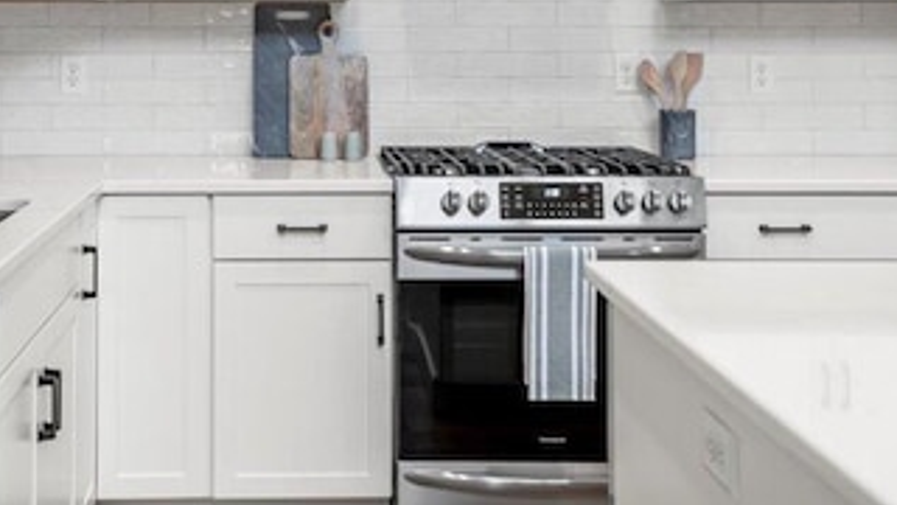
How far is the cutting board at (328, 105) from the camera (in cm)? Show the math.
Edge pixels: (336, 51), (336, 159)
True size ≈ 31.4 cm
Size in pixels = 159 - 51 = 108 px
Focal length ≈ 1330 px
Depth = focal length × true size / size in pixels = 1330 × 31.4 / 108 = 386.7 cm
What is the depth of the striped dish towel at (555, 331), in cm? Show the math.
Edge pixels: (559, 240), (559, 402)
True size ≈ 38.9 cm
Size in pixels = 402 - 240 = 162 px
Depth = focal length × true size / size in pixels = 1330 × 38.9 / 162 = 319.4 cm
